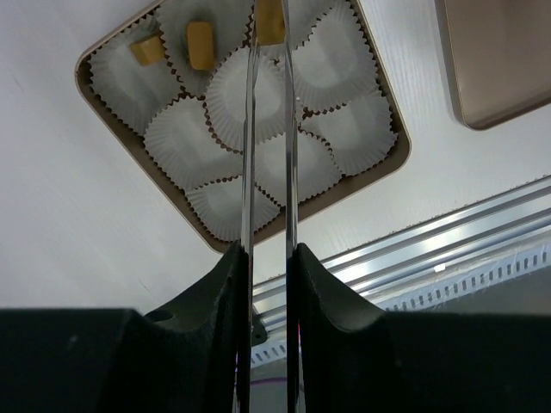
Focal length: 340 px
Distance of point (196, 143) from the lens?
290 mm
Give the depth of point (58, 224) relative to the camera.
324 mm
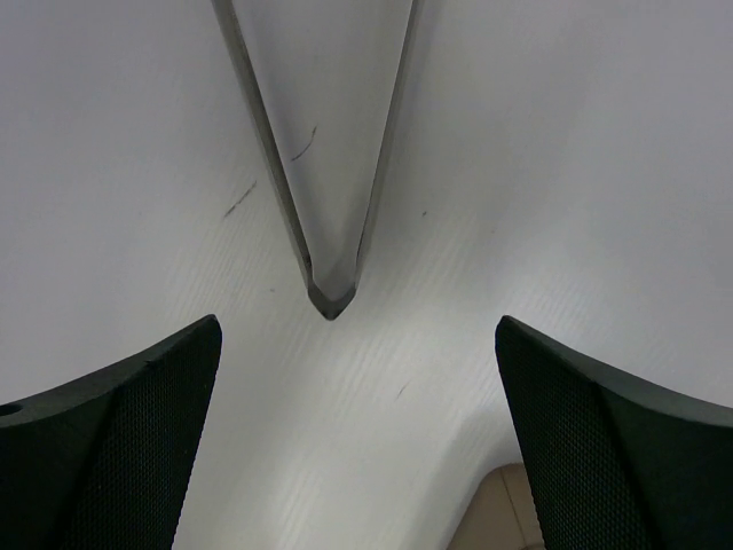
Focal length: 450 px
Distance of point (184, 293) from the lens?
227 mm
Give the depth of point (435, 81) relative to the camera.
196 mm
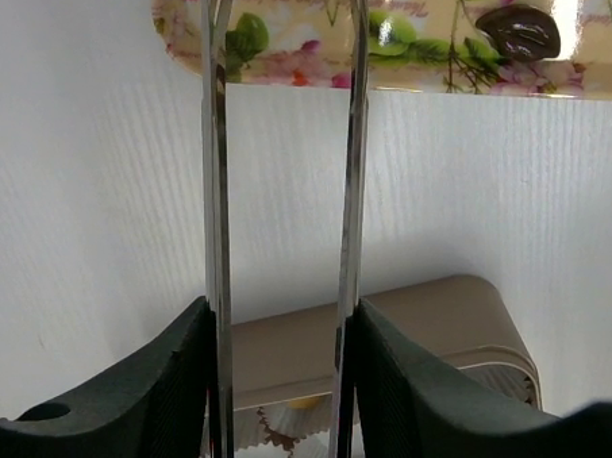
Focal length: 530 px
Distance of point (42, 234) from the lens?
256 mm
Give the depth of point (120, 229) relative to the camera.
253 mm
